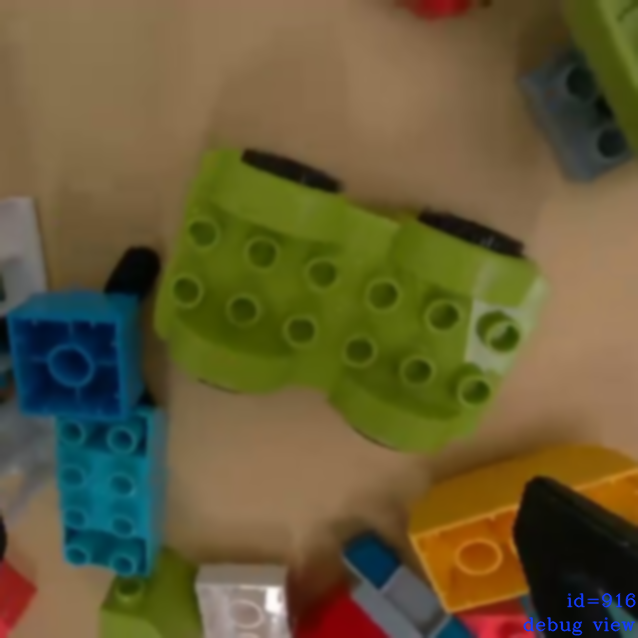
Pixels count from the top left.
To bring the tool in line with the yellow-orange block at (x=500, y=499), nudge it right.
